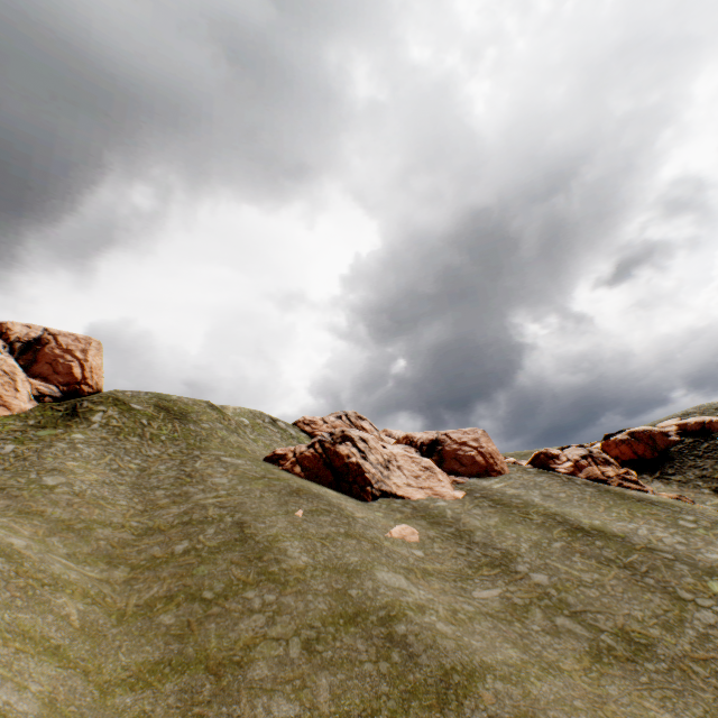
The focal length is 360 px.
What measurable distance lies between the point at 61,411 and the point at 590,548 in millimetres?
46061

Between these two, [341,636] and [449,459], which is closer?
[341,636]

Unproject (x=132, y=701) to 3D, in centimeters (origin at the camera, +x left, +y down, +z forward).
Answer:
(646, 979, 1026)

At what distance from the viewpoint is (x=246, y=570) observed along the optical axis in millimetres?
16578

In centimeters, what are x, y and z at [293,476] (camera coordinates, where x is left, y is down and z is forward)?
(573, 1023, 3133)

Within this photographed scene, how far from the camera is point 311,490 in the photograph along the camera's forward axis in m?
27.5

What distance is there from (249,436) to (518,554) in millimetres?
33345

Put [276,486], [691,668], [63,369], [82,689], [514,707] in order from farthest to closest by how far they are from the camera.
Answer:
[63,369] > [276,486] > [691,668] > [514,707] > [82,689]

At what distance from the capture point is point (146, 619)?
44.2ft

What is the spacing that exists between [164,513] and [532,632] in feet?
67.8

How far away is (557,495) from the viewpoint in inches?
1218

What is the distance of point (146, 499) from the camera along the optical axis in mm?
23922

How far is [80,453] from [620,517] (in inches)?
1637

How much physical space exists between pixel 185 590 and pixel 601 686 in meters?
16.4

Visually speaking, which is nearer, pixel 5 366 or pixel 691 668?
pixel 691 668

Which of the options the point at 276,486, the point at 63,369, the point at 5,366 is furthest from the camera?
the point at 63,369

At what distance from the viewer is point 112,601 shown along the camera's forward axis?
46.3ft

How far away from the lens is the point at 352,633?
1351cm

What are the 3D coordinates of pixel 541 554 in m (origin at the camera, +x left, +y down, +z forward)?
(-10.94, 11.75, 21.55)

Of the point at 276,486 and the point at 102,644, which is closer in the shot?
the point at 102,644

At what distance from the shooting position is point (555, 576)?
64.2ft

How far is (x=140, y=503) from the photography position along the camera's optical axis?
2322cm

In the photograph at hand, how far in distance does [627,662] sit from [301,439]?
4258 cm
